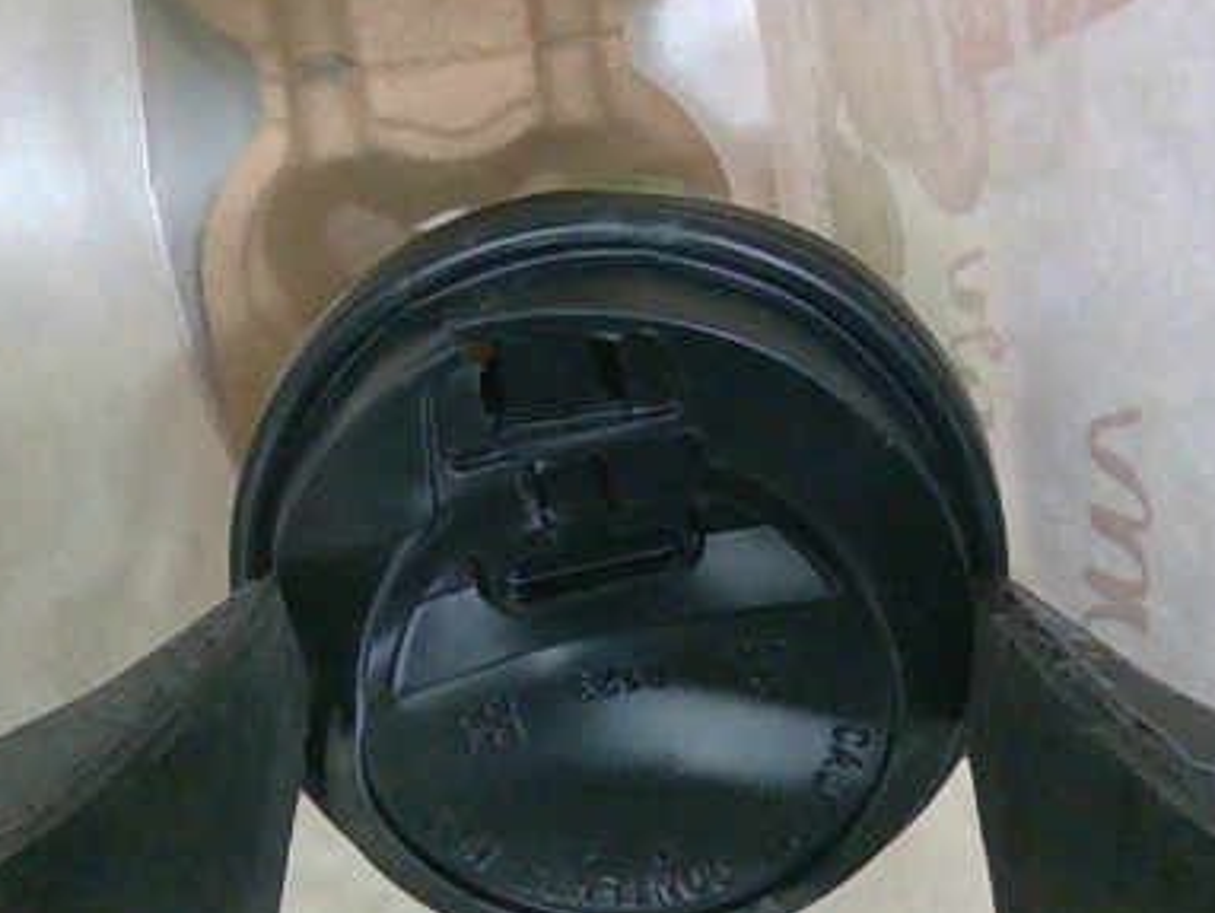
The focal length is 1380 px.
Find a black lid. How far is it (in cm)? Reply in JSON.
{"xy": [624, 529], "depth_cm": 13.8}
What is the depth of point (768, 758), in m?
0.14
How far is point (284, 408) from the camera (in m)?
0.14
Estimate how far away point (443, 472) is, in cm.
13.4
